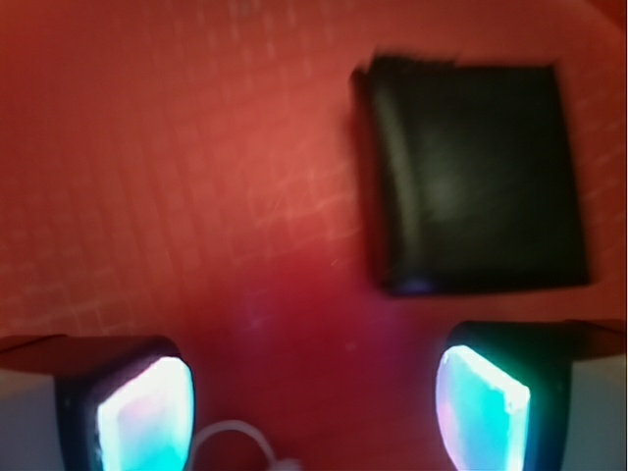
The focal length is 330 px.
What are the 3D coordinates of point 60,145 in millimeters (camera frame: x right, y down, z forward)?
(-87, -35, 112)

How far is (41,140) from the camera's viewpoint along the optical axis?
11.2cm

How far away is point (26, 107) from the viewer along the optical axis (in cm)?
11.2

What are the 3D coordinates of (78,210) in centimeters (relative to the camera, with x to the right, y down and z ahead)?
(-7.8, -1.1, 11.2)

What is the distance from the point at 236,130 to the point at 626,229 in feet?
0.489

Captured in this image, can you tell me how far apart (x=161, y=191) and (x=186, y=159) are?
14mm

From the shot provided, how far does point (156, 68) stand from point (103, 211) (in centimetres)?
5.5

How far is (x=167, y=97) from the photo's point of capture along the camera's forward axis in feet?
0.369

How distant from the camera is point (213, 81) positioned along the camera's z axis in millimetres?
113

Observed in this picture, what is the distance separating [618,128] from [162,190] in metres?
0.173

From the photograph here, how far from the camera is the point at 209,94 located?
11.2 centimetres

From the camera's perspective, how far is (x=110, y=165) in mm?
112

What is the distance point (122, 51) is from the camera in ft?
0.371

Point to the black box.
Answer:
(473, 177)

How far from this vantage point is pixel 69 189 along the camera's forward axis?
0.367 feet
